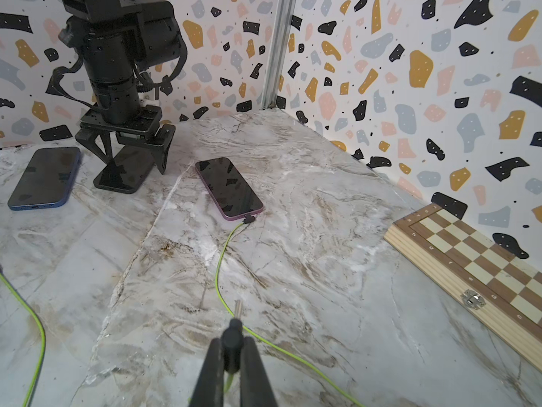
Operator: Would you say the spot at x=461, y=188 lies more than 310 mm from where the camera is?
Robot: yes
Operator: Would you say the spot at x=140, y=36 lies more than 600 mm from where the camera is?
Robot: no
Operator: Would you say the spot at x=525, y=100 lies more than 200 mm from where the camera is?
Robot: yes
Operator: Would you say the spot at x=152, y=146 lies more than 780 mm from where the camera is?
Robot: no
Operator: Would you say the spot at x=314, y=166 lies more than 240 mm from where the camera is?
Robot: yes
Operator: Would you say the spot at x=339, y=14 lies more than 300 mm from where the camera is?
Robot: yes
